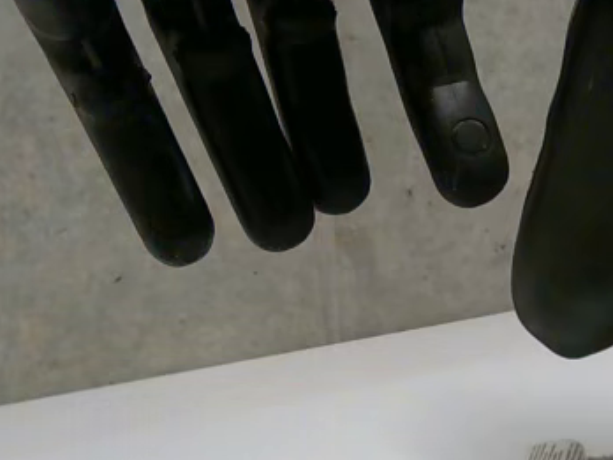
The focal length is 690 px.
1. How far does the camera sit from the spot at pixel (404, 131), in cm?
75.0 cm
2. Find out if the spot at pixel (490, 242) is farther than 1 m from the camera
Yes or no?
No
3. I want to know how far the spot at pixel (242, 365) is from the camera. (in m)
0.686 m
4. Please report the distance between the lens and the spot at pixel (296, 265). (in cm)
72.5 cm
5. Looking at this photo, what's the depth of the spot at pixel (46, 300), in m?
0.664 m
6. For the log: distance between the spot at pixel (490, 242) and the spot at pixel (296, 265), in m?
0.232 m
